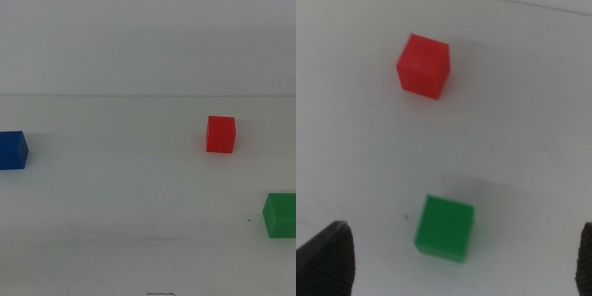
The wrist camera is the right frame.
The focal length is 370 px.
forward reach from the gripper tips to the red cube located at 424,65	36 centimetres
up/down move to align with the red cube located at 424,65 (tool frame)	1 centimetre up
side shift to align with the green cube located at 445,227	1 centimetre left
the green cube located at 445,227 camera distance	37 centimetres
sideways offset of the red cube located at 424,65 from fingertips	4 centimetres left
